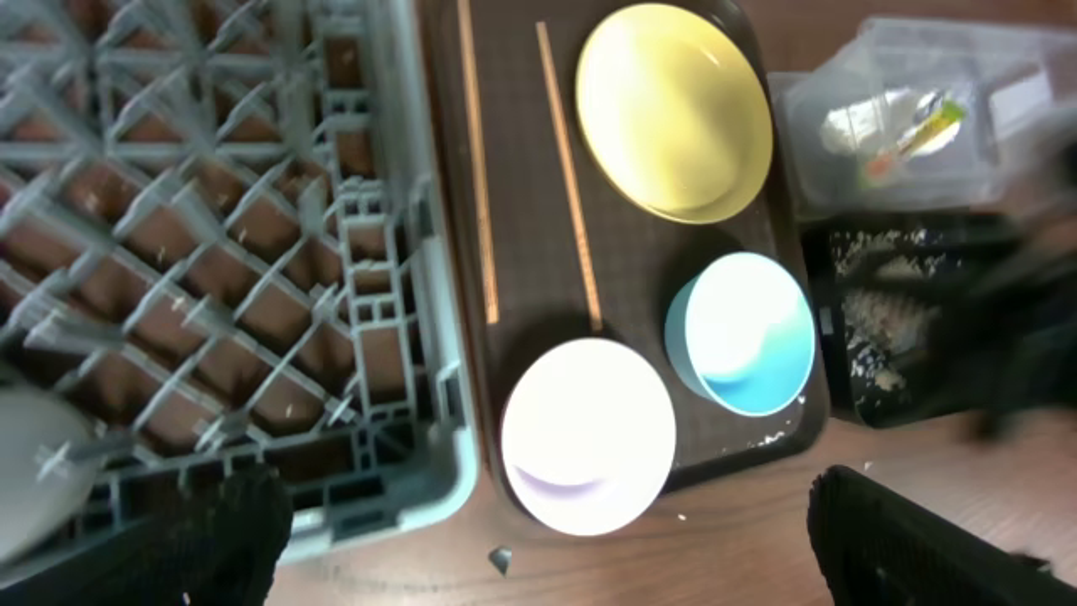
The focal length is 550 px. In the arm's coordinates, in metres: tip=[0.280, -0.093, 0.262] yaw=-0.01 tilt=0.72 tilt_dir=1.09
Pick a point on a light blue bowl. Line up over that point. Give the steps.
Light blue bowl: pixel (753, 393)
Spot straight below the gripper: (385, 427)
Error right in the picture ≈ 0.274 m
Error up in the picture ≈ 0.023 m
Picture right, in the arm's axes = (cos(yaw), sin(yaw)) = (cos(-0.01), sin(-0.01)) = (1.000, -0.010)
Picture up, in the arm's axes = (-sin(yaw), cos(yaw)) = (0.010, 1.000)
Move = error right × picture right + error up × picture up = 0.274 × (1.000, -0.010) + 0.023 × (0.010, 1.000) = (0.274, 0.020) m
New position = tip + move = (0.280, -0.093) + (0.274, 0.020) = (0.554, -0.073) m
Distance to move = √(0.274² + 0.020²) = 0.275 m
Lined up before moving (within 0.02 m)? 0.275 ≥ 0.02, so no
